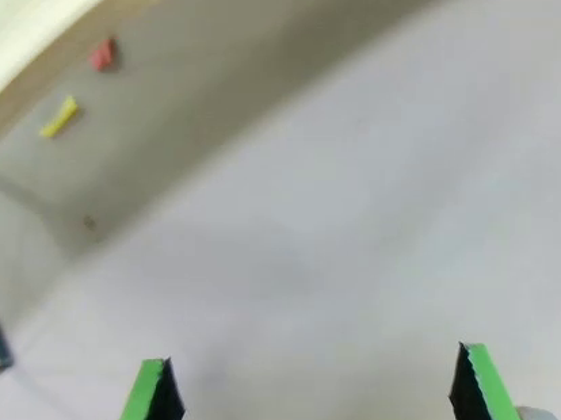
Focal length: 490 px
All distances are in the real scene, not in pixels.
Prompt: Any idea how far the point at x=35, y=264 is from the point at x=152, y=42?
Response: ~0.150 m

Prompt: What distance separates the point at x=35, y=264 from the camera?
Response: ~0.272 m

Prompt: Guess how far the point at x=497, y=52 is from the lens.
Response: ~0.245 m

